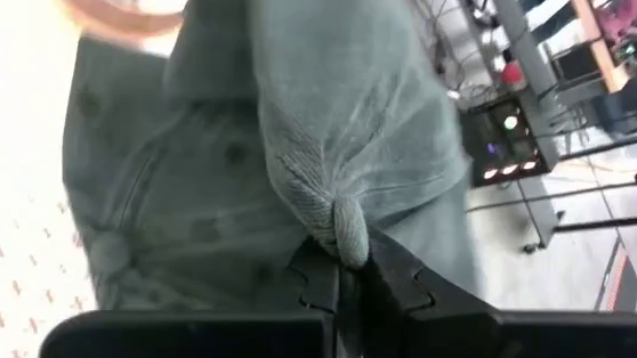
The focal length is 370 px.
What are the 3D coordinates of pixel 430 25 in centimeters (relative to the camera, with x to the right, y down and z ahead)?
(76.5, -104.8, 250.9)

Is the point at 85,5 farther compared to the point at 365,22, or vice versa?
the point at 85,5

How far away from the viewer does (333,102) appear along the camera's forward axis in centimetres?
10.5

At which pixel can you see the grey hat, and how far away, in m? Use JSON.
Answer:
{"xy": [279, 135], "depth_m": 0.097}

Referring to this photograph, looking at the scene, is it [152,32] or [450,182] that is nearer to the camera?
[450,182]

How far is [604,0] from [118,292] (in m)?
2.62

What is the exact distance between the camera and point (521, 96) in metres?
1.99

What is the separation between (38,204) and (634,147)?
2948 millimetres

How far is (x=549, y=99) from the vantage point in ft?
6.92

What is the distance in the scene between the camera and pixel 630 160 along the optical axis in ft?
7.67

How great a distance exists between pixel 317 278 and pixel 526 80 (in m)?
2.45

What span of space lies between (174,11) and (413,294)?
0.35m

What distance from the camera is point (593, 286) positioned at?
3.36 m

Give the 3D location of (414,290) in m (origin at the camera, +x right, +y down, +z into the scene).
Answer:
(0.017, 0.019, 0.065)

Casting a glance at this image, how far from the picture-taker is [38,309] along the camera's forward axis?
24.0 cm

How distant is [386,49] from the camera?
114 millimetres

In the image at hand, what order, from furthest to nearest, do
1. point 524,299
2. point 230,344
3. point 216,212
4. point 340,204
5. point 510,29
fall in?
point 524,299, point 510,29, point 216,212, point 340,204, point 230,344

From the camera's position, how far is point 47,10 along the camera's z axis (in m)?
0.28
